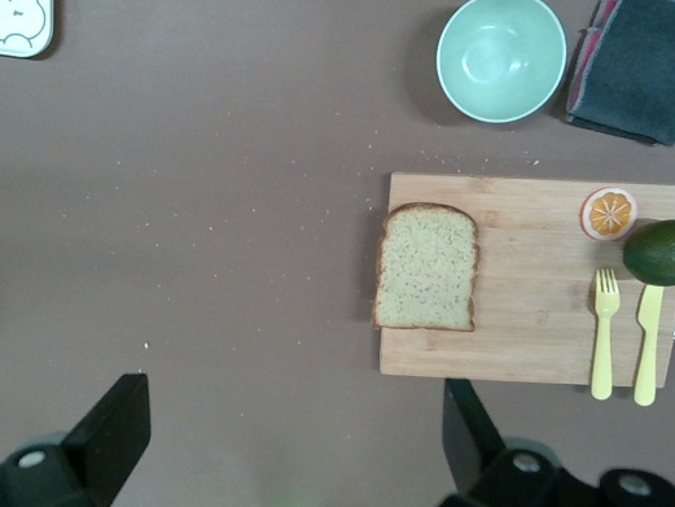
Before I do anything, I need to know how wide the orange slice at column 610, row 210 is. Approx. 6 cm
